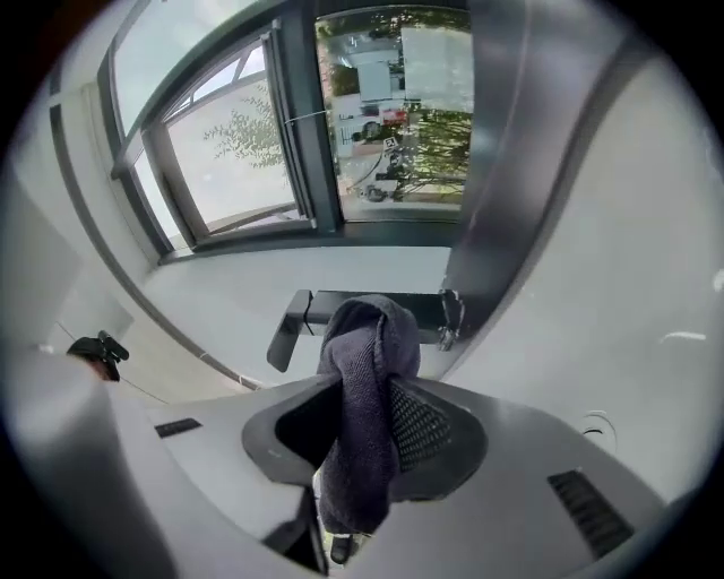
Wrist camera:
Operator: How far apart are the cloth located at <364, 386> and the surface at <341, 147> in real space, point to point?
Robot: 675 millimeters.
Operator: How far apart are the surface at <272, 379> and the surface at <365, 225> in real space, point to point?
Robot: 1537 millimeters.
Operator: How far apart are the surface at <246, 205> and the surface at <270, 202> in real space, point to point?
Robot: 141 millimeters.
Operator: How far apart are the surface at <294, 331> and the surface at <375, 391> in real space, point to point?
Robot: 123 millimeters.
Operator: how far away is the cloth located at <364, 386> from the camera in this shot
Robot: 98 millimeters.
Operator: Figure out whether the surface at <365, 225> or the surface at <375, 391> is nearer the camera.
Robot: The surface at <375, 391>.
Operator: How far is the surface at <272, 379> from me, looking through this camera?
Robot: 1339 millimeters.
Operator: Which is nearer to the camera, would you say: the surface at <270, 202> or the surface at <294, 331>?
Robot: The surface at <294, 331>.
